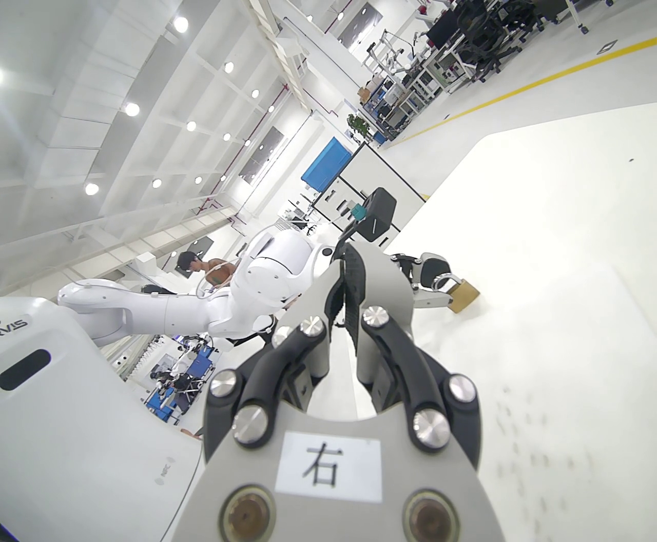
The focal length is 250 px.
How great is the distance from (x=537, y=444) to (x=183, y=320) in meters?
0.600

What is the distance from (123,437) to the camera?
1.062 feet

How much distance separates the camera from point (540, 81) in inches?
81.11

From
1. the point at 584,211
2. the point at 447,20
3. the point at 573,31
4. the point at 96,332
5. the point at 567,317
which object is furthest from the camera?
the point at 447,20

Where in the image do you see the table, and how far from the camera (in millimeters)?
(565, 204), 293 millimeters

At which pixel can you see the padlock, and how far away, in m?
[462,296], 0.332 m

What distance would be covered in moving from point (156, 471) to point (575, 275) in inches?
22.78

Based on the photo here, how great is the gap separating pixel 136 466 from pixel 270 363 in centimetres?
43.0

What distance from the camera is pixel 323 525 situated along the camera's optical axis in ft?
0.137

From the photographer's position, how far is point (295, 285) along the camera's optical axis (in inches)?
14.00

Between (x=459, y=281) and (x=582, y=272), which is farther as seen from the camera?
(x=459, y=281)

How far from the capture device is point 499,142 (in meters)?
0.522

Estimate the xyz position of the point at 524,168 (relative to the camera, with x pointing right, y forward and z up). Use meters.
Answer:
(0.325, 0.403, 0.152)

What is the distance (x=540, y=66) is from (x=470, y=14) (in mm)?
1774

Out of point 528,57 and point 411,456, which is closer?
point 411,456

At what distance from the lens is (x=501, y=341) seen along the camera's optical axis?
0.259 m

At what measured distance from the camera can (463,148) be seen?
2.567m

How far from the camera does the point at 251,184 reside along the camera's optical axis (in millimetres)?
5964

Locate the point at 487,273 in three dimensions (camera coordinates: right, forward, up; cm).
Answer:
(21.5, 33.7, -2.1)
